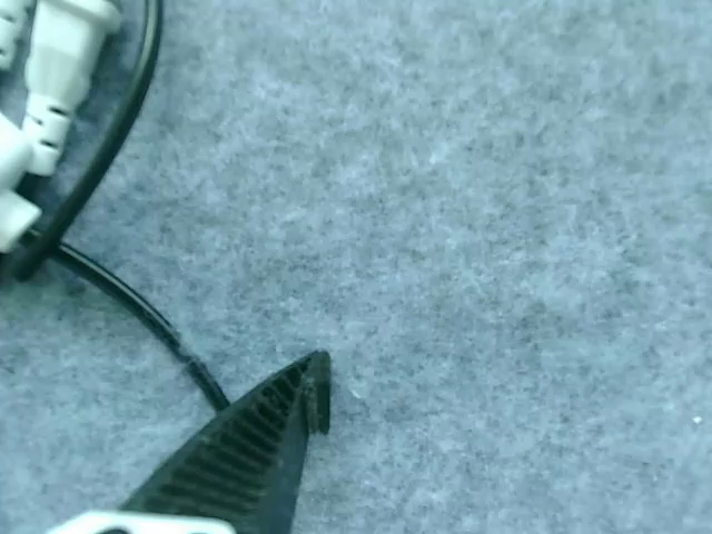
[request] Range to the point at x=505, y=426?
[reply] 12.4 cm
[request] what depth is the point at x=185, y=277 at
[reply] 11.8 cm
[request] camera to the point at x=342, y=259 distance pls
[reply] 12.0 cm
[request] Work out how far the point at x=53, y=199 is from the camera's viewpoint.
[reply] 11.5 cm
[request] How far back from the lens is the point at x=463, y=404?
[reply] 12.4 cm
[request] What's the distance to the point at x=415, y=48 from the camera position?
[reply] 12.0 cm
